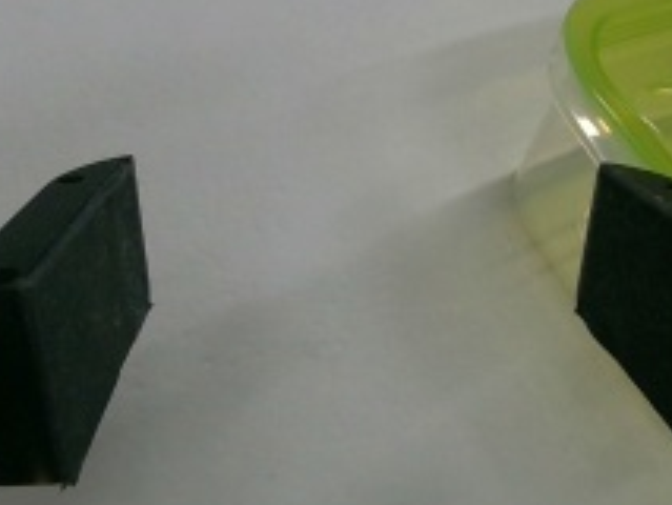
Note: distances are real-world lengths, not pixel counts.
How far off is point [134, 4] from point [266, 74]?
38 mm
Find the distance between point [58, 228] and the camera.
80 mm
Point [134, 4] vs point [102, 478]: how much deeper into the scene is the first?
52 mm
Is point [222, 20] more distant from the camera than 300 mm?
nope
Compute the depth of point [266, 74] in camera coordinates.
170 mm
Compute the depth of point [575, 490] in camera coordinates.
141 mm
